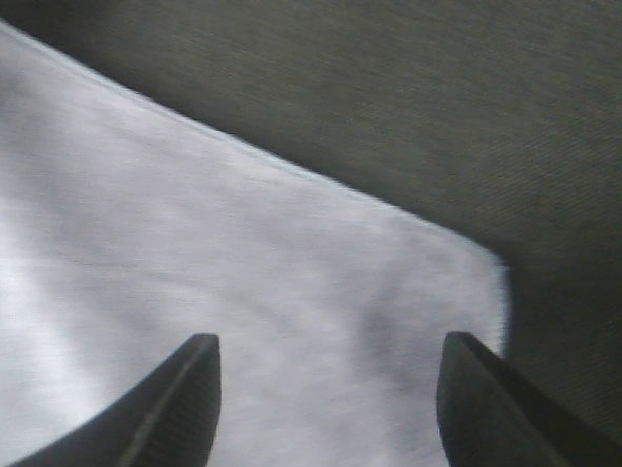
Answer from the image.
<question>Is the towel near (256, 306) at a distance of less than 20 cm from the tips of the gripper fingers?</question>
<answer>Yes.</answer>
